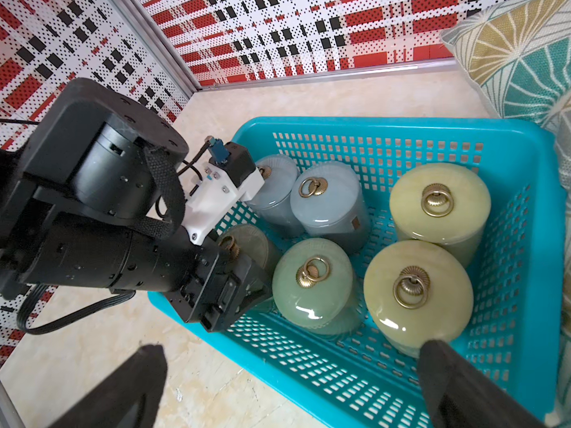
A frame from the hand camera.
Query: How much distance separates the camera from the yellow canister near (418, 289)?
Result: around 0.209 metres
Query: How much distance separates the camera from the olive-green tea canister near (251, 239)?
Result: around 0.316 metres
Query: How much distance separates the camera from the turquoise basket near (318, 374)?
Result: around 0.238 metres
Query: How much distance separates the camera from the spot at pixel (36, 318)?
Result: around 0.567 metres
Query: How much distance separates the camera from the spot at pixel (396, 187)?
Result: around 0.277 metres
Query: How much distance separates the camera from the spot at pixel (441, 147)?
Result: around 0.276 metres
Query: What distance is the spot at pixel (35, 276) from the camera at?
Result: around 0.156 metres
